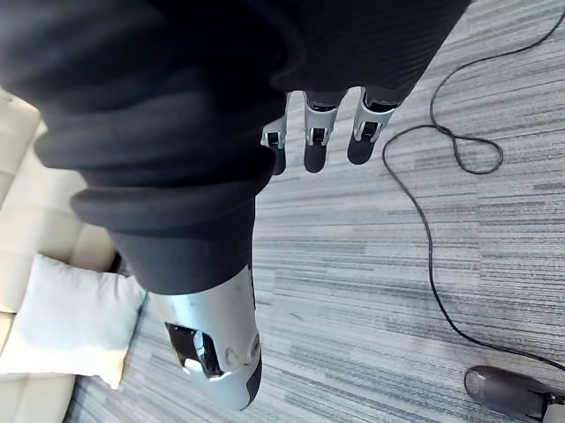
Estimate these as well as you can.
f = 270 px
Query: What is the distance between the camera and point (404, 92), in centimeters?
Result: 10.3 cm
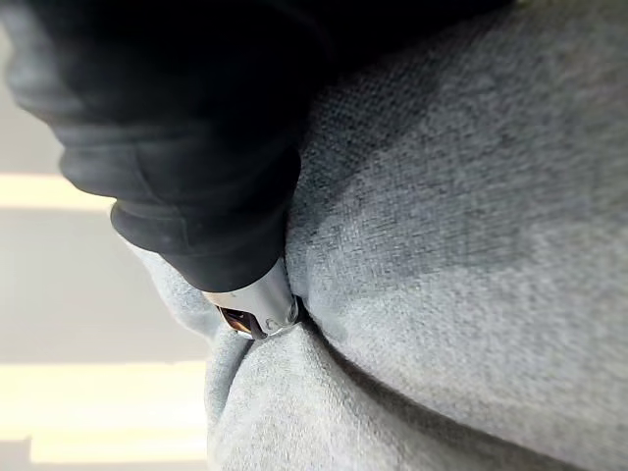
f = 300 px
Query: What is the distance between the camera and point (602, 223), in centimeters?
Result: 3.0 cm
